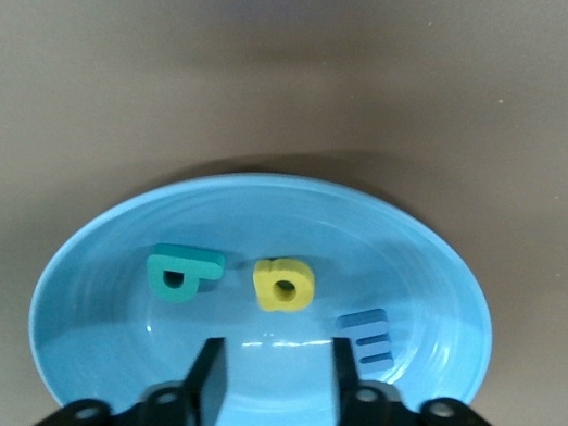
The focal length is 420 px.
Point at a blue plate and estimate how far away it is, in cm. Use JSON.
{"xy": [109, 340], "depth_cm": 19.2}
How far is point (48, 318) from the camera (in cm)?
17.0
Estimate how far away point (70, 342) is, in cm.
18.2
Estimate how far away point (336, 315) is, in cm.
19.5
